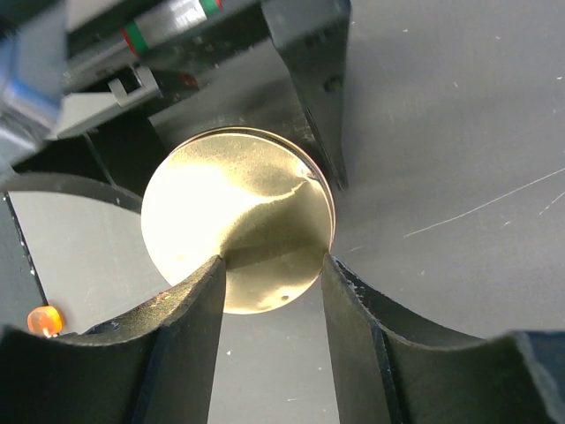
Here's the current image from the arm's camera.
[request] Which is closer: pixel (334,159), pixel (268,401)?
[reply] It's pixel (334,159).
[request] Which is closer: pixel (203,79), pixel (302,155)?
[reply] It's pixel (302,155).
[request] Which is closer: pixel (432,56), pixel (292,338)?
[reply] It's pixel (432,56).
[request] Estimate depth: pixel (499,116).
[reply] 18 centimetres.
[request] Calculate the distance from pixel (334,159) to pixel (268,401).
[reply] That's roughly 18 centimetres.
